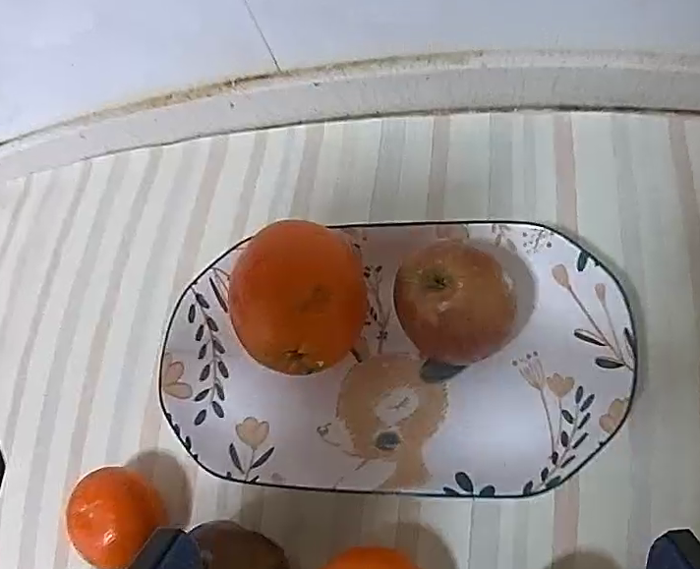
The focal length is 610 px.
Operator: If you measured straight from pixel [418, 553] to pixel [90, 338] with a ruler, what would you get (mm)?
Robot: About 284 mm, straight-line.
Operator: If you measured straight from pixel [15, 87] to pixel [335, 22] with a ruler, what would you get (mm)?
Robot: About 283 mm, straight-line.
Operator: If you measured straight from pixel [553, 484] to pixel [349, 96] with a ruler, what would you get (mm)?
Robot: About 298 mm, straight-line.
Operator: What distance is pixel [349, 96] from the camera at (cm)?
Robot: I'd estimate 42.8 cm.
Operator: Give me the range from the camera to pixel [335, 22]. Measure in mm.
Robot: I'd estimate 380 mm.
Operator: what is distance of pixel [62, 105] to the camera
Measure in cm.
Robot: Maybe 47.0 cm.
